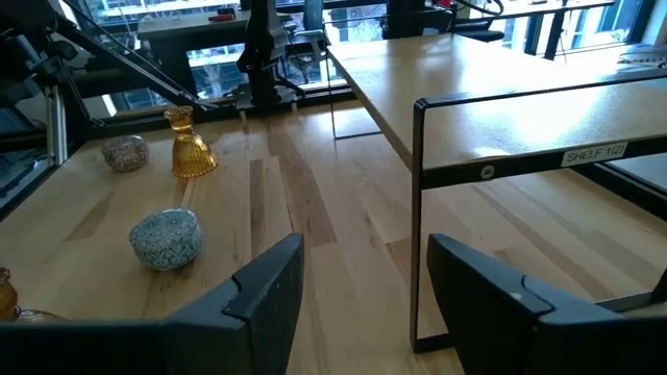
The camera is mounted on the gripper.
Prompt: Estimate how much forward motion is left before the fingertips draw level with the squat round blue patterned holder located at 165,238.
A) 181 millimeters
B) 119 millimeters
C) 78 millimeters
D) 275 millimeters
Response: A) 181 millimeters

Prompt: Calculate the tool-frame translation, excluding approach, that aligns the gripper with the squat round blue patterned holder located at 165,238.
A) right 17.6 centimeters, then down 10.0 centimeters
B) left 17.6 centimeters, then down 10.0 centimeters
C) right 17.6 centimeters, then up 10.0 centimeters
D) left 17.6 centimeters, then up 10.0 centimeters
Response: B) left 17.6 centimeters, then down 10.0 centimeters

